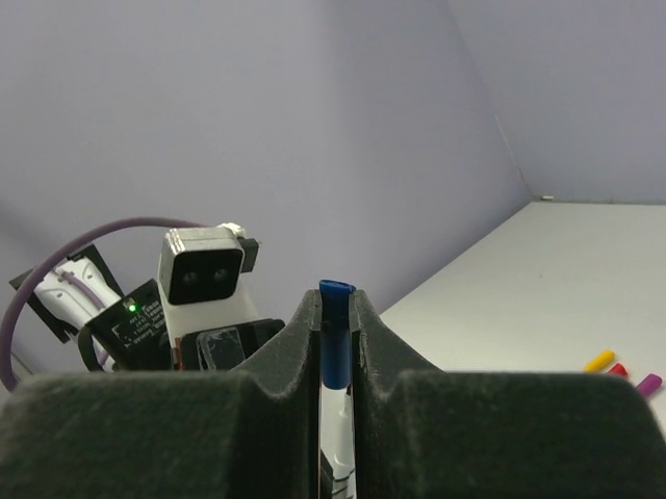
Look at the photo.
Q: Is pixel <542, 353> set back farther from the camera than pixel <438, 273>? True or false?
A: false
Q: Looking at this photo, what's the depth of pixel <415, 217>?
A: roughly 867mm
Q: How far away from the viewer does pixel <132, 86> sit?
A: roughly 672mm
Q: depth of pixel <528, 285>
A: roughly 649mm
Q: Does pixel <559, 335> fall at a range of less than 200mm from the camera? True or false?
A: false
